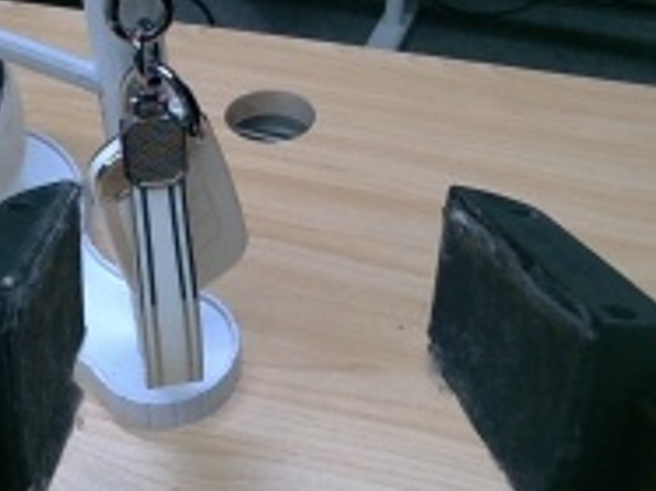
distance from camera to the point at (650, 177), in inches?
15.7
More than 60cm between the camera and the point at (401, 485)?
nope
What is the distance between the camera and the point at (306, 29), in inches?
70.2
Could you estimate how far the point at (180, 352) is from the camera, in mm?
221
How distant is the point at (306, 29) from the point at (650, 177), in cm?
147.6
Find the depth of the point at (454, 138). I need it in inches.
16.4
